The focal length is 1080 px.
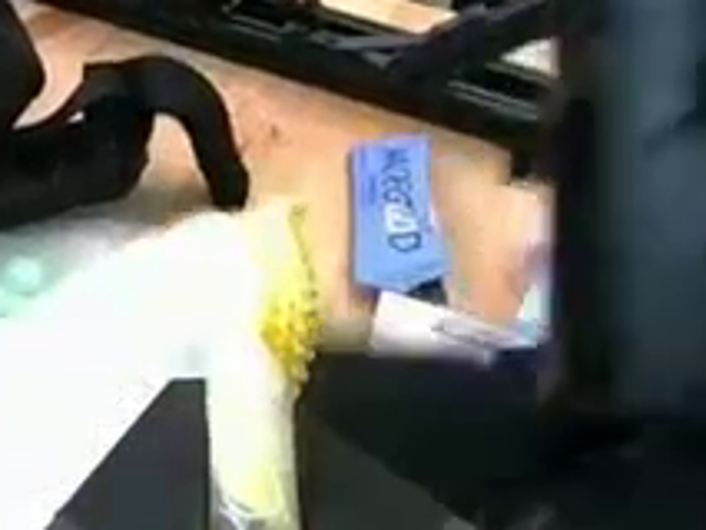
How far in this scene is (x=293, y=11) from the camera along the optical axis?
24.50 inches

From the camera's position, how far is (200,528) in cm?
7.3

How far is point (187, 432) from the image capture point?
8.9 cm

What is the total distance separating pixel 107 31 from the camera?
589 mm

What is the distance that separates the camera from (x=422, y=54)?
1.956ft

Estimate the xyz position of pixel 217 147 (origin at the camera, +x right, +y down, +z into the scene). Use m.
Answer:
(-0.059, -0.050, 0.459)

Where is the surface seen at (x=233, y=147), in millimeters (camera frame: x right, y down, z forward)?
(-53, -51, 465)

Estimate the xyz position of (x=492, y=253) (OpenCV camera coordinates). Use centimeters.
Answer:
(5.9, -0.6, 50.7)

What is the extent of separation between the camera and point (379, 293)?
44.9 centimetres

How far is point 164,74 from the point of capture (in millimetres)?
443

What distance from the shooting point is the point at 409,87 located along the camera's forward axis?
59.6cm

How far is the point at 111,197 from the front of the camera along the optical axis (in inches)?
17.75
